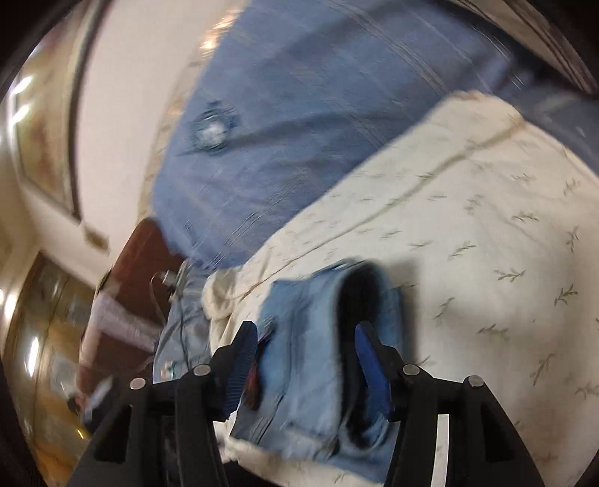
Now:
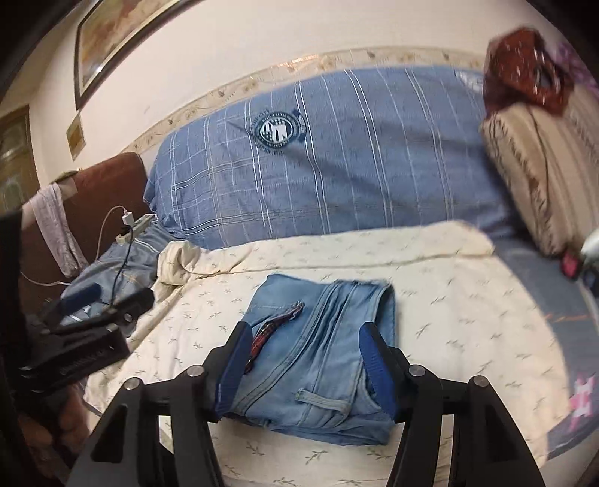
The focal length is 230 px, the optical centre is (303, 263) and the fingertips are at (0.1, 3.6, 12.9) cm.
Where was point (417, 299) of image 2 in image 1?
[435, 252]
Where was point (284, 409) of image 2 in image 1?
[281, 444]
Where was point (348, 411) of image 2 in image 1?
[333, 446]
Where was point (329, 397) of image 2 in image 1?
[309, 432]
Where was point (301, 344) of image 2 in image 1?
[286, 368]
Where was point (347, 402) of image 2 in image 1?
[328, 437]
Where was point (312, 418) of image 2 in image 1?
[299, 454]
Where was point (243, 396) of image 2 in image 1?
[254, 430]
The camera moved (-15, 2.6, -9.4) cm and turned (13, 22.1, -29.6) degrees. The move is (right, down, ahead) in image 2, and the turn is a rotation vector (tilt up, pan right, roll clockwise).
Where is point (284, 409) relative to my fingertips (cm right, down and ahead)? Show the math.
Match in image 1: (281, 444)
Lens distortion: too large to triangulate
Depth ≈ 19.6 cm
Right of the camera ≈ -1.9 cm
Down from the camera ≈ 14.5 cm
Offset = (right, down, depth) − fingertips = (-1.9, 14.5, 19.6) − (0.1, 3.6, 12.9) = (-2.0, 10.9, 6.7) cm
Would closing now pinch that exact spot? no
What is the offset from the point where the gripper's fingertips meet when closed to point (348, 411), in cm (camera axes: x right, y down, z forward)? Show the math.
Match in image 1: (333, 446)
Lens distortion: too large to triangulate
Depth ≈ 18.5 cm
Right of the camera ≈ 4.4 cm
Down from the camera ≈ 14.3 cm
Offset = (right, down, depth) − fingertips = (4.4, 14.3, 18.5) − (0.1, 3.6, 12.9) = (4.3, 10.7, 5.6) cm
Would closing now pinch that exact spot? no
